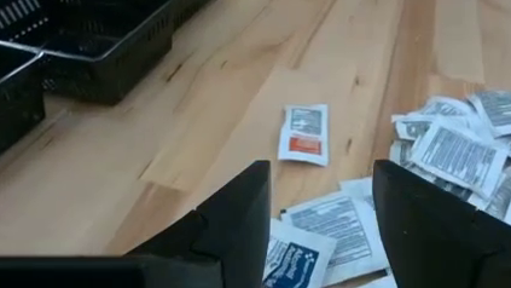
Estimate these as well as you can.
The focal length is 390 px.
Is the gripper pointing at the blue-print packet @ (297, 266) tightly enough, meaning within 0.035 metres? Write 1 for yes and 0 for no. 0
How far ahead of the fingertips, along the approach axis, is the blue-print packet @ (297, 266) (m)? Something like 0.059 metres.
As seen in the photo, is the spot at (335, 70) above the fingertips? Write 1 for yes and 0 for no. 1.
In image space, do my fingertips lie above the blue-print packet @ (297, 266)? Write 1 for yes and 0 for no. 1.
